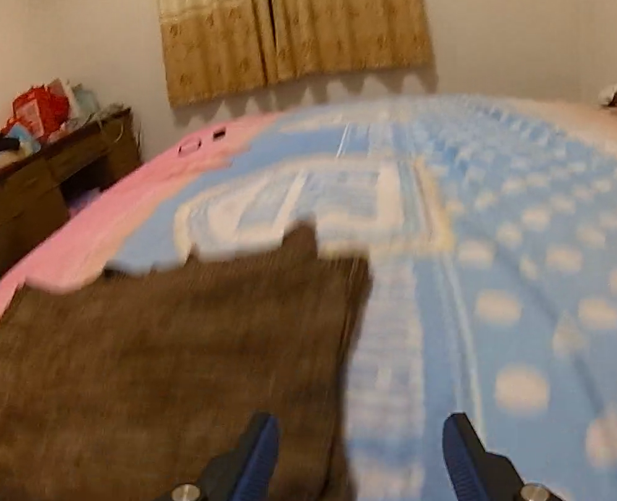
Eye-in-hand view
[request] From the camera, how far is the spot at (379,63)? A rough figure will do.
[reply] Approximately 187 cm
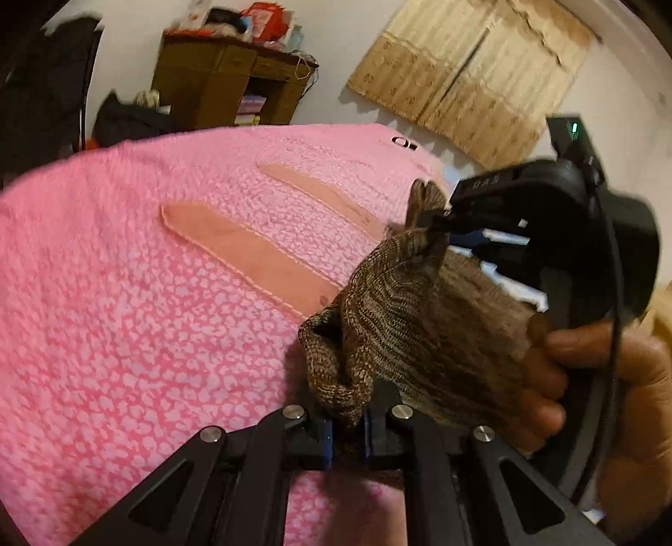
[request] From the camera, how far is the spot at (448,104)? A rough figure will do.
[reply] Approximately 157 cm
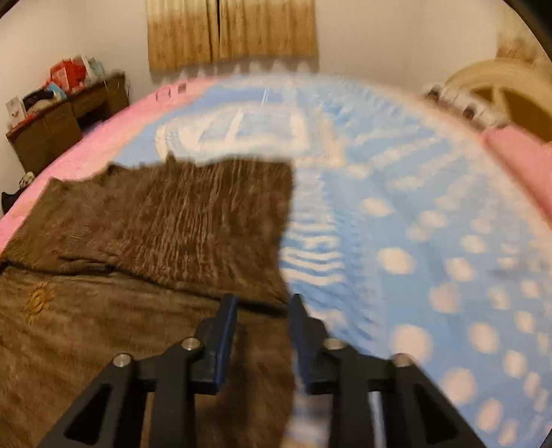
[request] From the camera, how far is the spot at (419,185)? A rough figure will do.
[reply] Approximately 25 cm
